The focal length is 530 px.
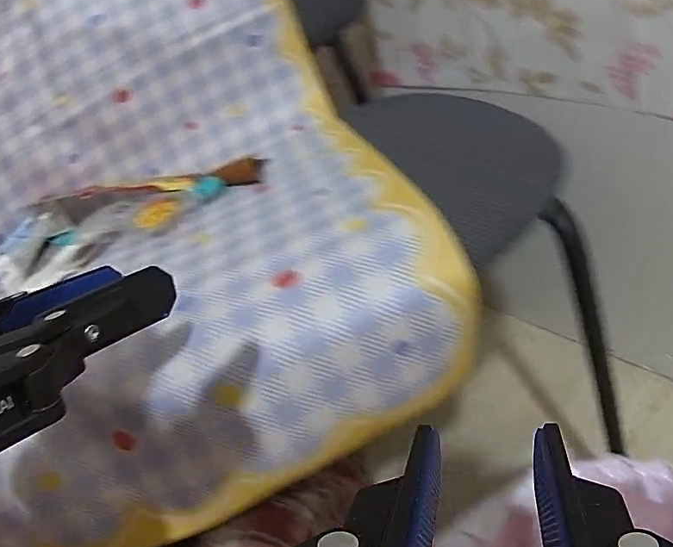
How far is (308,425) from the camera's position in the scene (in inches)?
11.79

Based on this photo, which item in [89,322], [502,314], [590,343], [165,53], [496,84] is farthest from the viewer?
[502,314]

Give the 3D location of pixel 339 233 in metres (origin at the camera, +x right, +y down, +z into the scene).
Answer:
(0.001, -0.025, 0.332)

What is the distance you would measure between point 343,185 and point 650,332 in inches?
20.33

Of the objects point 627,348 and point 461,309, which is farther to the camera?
point 627,348

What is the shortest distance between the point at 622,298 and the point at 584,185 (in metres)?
0.178

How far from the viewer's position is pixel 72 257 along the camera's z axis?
0.452 metres

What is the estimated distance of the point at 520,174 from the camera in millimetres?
329

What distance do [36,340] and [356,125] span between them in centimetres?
42.1

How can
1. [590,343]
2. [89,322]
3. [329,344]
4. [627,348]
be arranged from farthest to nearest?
[627,348]
[590,343]
[329,344]
[89,322]

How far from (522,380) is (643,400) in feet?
0.625

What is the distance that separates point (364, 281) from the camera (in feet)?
0.972

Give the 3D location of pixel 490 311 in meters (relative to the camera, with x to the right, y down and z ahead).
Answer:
(0.272, 0.067, 0.910)

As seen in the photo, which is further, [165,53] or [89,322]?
[165,53]

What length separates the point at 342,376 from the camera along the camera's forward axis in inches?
11.60

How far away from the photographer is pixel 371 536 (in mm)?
81

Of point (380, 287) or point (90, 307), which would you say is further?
point (380, 287)

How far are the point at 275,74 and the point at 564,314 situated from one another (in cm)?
55.3

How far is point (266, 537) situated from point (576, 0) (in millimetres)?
576

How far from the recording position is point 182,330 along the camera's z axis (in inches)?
12.06

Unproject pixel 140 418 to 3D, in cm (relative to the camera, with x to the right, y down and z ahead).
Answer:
(-12.1, 8.1, 29.3)

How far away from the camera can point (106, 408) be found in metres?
0.294

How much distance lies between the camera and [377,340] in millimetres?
292
